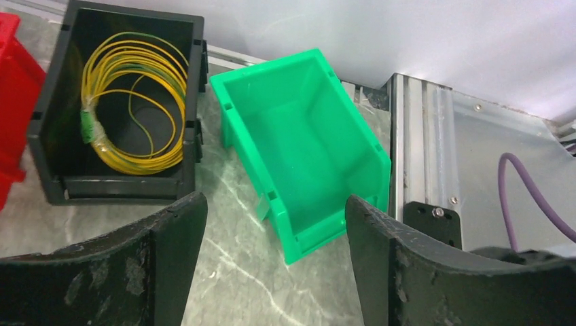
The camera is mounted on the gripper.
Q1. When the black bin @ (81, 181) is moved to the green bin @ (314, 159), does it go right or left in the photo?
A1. right

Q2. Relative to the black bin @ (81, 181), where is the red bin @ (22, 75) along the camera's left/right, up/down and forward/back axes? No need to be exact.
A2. 65 millimetres to the left; 95 millimetres up; 18 millimetres forward

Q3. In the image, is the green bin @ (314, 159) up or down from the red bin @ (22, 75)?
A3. down

